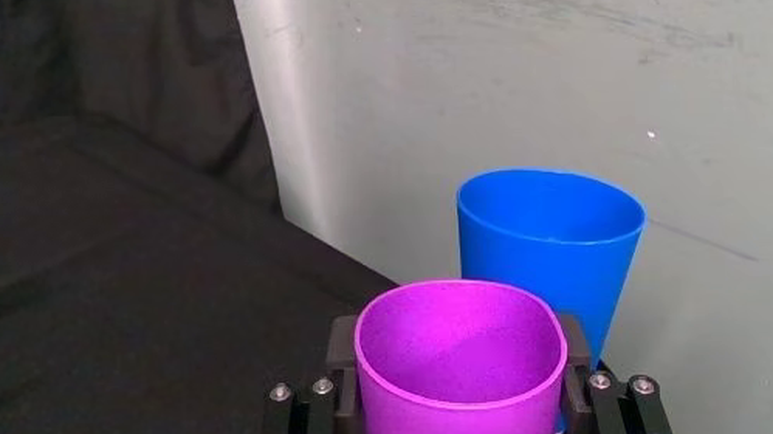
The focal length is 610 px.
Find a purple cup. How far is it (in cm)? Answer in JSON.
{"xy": [462, 358], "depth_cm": 17.0}
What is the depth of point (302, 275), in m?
0.462
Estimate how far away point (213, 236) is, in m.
0.512
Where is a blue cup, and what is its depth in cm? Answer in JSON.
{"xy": [561, 250], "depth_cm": 19.4}
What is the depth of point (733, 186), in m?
0.526
